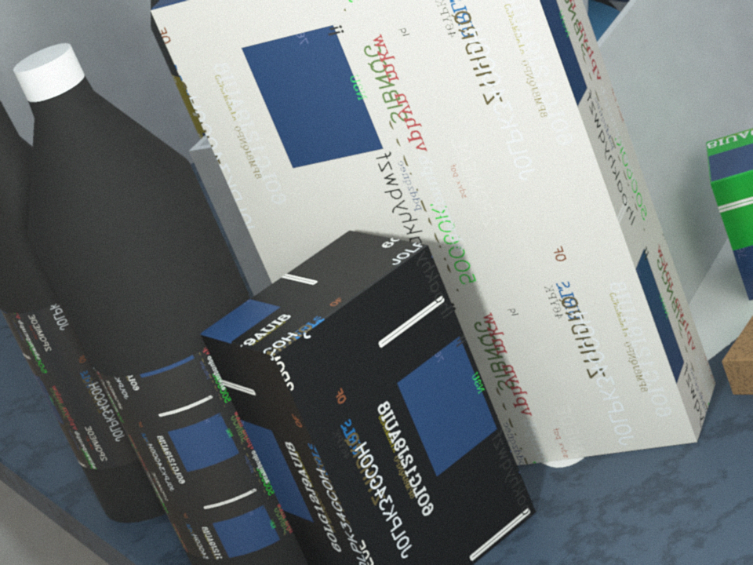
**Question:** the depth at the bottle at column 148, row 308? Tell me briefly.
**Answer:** 96.2 cm from the camera.

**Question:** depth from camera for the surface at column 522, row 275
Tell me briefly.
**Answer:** About 101.3 cm from the camera.

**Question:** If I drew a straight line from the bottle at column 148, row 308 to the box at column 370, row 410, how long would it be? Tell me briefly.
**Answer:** Close to 11.9 cm.

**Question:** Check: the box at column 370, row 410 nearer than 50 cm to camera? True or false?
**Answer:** False.

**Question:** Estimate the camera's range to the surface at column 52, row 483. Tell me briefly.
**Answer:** Depth: 127.1 cm.

